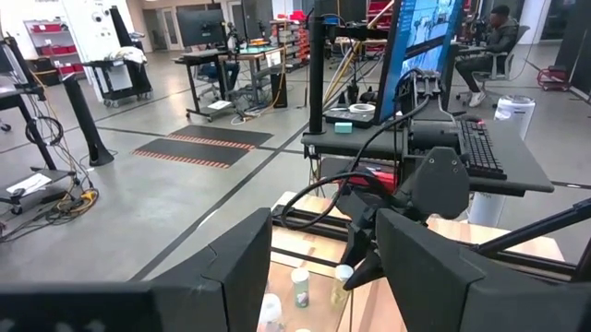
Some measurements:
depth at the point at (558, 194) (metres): 2.22
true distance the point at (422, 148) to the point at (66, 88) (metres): 3.68
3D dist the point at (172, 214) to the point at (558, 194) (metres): 2.96
